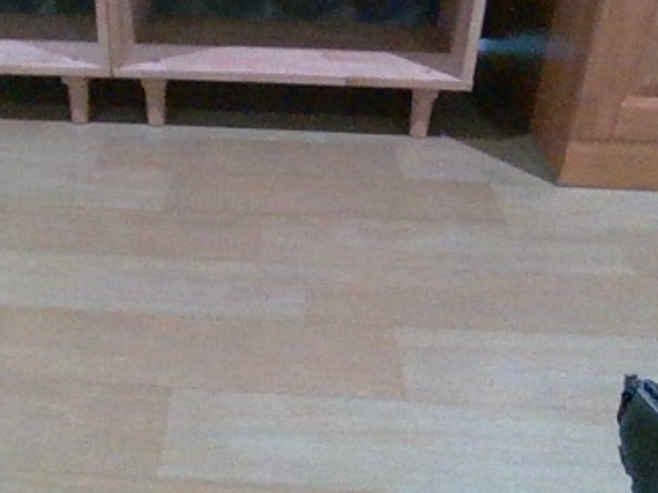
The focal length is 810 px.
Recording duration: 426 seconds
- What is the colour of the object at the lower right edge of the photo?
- Dark, nearly black
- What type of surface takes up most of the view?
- A wood-look plank floor
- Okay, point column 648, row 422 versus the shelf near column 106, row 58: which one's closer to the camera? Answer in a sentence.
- Comparing how far point column 648, row 422 and the shelf near column 106, row 58 are from the camera, the nearer is point column 648, row 422.
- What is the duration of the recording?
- The recording lasts 426 seconds.
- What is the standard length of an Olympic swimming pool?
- An Olympic swimming pool is 50 metres long.
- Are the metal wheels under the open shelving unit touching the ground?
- It has short legs, not wheels
